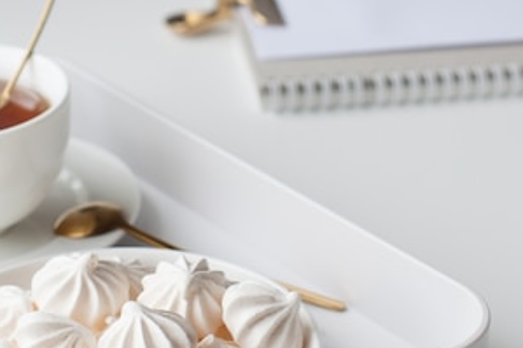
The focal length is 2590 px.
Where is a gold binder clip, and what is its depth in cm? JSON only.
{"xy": [226, 0], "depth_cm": 146.8}
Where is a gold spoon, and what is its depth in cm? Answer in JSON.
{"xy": [119, 222], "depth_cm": 121.9}
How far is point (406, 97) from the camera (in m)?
1.374
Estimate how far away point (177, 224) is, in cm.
125.2
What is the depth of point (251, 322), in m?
1.108
